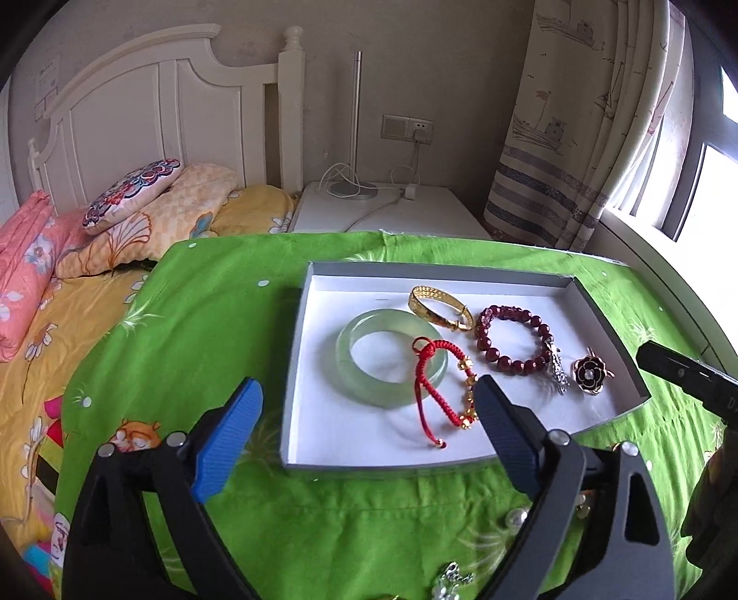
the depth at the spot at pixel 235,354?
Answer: 19.7 cm
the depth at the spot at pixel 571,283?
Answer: 26.5 cm
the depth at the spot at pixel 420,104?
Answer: 76.0 cm
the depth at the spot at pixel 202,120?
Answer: 67.7 cm
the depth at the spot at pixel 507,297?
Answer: 26.7 cm
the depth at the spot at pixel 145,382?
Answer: 16.5 cm
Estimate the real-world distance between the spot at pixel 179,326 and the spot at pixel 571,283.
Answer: 40.5 cm
